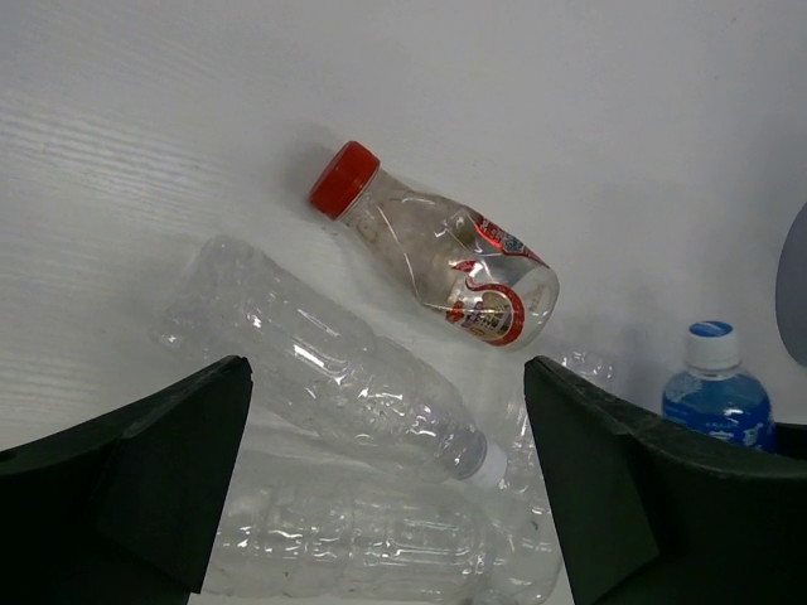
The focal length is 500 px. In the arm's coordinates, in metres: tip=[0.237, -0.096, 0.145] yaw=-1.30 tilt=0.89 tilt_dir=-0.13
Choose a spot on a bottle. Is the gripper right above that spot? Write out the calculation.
Bottle: at (469, 271)
Where the gripper would land: (298, 323)
Error right in the picture ≈ 0.090 m
Error up in the picture ≈ 0.026 m
Picture right, in the arm's axes = (cos(yaw), sin(yaw)) = (cos(-1.30), sin(-1.30)) = (0.267, -0.964)
Picture up, in the arm's axes = (-sin(yaw), cos(yaw)) = (0.964, 0.267)
Move = error right × picture right + error up × picture up = 0.090 × (0.267, -0.964) + 0.026 × (0.964, 0.267) = (0.049, -0.080) m
Target = tip + move = (0.237, -0.096) + (0.049, -0.080) = (0.286, -0.176) m
Length of the move = √(0.049² + (-0.080)²) = 0.094 m
Lined up (within 0.02 m)? 0.094 ≥ 0.02, so no
